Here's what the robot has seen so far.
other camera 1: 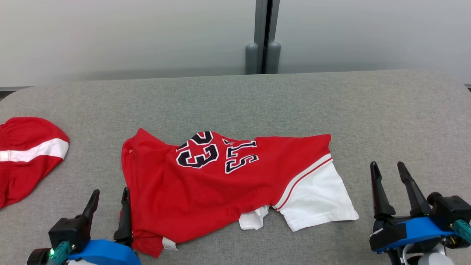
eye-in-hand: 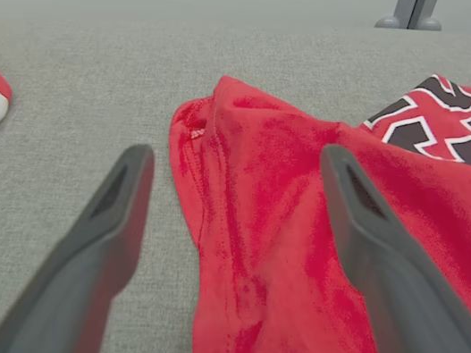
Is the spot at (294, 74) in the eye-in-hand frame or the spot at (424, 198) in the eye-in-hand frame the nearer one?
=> It's the spot at (424, 198) in the eye-in-hand frame.
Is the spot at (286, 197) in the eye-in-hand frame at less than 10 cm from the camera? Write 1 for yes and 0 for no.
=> 0
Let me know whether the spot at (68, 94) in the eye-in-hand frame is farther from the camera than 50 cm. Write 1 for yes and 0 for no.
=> 0
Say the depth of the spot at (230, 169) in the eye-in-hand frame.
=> Around 23.8 cm.
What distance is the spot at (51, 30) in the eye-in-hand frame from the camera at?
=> It's roughly 39.4 cm from the lens.
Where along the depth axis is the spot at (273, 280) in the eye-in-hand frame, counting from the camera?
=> The spot at (273, 280) in the eye-in-hand frame sits about 17.1 cm away.
